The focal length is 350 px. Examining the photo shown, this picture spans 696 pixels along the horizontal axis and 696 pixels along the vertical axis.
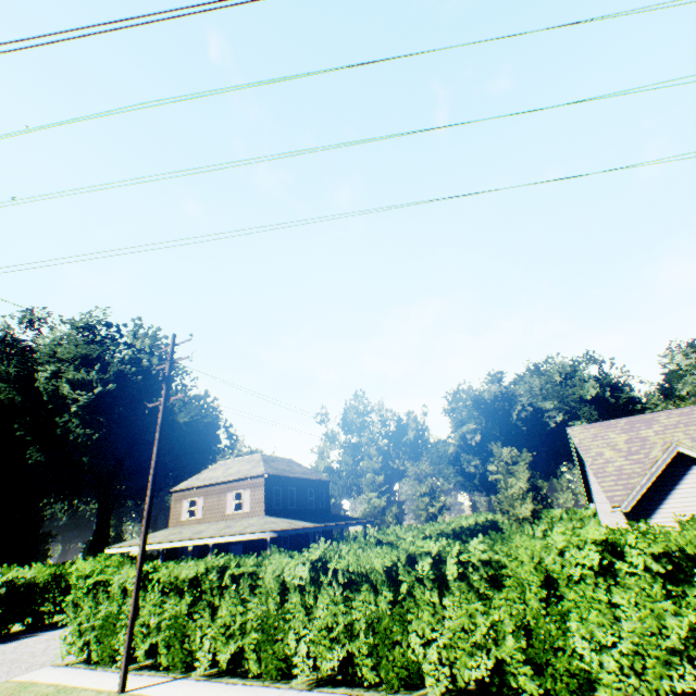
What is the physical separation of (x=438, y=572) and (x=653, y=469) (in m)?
12.3

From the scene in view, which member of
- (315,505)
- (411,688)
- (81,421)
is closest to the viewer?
(411,688)

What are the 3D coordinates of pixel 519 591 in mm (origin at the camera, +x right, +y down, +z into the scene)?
(4003, 5680, 8133)

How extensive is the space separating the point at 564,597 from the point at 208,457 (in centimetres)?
5415

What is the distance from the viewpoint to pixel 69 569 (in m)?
23.4

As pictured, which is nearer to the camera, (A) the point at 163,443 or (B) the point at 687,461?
(B) the point at 687,461

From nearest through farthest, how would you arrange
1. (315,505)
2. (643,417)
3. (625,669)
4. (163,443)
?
(625,669), (643,417), (315,505), (163,443)

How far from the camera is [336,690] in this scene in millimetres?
8945

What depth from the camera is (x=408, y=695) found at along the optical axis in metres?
8.29

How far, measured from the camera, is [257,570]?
37.3 ft

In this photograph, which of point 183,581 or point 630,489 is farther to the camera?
point 630,489

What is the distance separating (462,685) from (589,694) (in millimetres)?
2733

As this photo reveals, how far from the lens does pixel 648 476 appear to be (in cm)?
1491

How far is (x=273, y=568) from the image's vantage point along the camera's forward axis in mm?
10883

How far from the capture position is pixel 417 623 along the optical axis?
28.4ft

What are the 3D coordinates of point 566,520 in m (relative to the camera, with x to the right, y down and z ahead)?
(26.06, 20.60, 41.59)

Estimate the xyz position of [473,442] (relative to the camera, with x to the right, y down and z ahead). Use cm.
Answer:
(1801, 1349, 4991)

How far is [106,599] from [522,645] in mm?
14633

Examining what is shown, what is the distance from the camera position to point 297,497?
99.2ft

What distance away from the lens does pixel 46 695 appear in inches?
416

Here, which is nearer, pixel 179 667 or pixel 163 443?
pixel 179 667

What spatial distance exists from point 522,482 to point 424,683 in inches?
896

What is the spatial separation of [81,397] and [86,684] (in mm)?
41716
